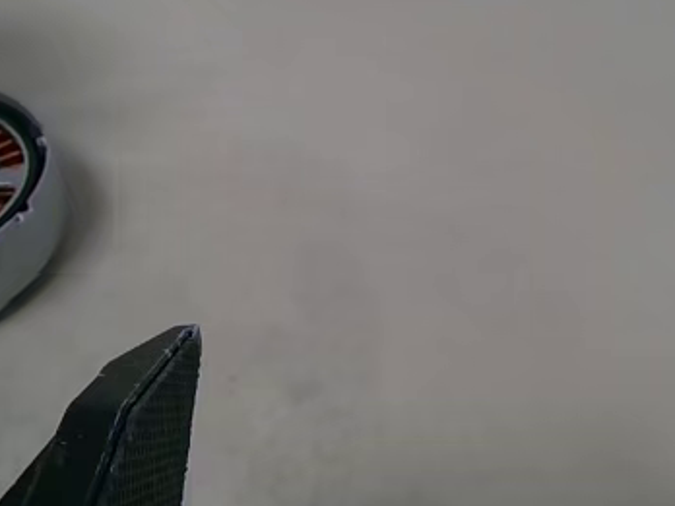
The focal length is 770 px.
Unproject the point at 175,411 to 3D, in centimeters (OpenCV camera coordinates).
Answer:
(-2.0, 1.9, 9.4)

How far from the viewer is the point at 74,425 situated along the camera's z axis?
0.08 meters

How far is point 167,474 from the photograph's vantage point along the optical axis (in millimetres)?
90

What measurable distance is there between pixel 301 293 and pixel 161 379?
0.432 feet

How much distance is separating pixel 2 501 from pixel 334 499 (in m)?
0.12

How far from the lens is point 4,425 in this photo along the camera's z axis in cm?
19.2

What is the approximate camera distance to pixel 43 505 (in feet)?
0.23

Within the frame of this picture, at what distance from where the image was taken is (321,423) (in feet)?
0.63

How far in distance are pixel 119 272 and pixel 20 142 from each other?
46 mm

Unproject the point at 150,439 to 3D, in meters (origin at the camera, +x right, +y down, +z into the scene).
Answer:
(-0.020, 0.020, 0.083)

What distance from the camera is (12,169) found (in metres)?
0.21

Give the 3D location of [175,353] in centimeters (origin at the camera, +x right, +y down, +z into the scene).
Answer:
(-2.0, 1.3, 9.8)

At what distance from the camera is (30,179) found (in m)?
0.21

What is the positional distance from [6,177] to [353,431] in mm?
115

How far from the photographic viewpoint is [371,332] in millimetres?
212

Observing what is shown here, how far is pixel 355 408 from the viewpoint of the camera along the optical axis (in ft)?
0.64

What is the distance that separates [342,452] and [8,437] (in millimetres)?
82
